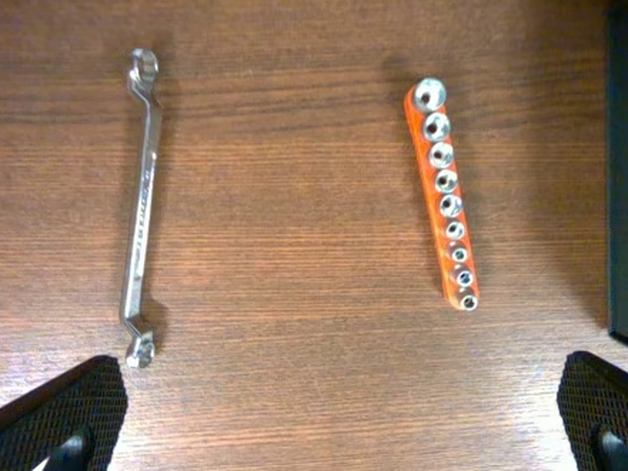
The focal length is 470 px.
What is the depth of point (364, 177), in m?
0.251
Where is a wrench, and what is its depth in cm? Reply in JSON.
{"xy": [142, 70], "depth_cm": 23.3}
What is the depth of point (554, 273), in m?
0.260
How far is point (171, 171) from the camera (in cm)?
24.6
